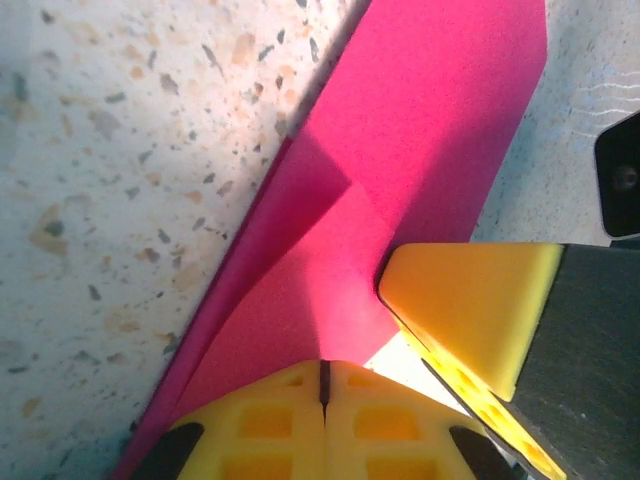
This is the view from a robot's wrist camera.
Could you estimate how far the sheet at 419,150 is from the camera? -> 4.0 inches
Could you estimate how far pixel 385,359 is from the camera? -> 4.7 inches
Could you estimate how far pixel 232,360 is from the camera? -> 2.8 inches
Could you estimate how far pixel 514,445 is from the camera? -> 4.0 inches
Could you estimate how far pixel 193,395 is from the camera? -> 2.7 inches
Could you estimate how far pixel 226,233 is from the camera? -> 2.6 inches
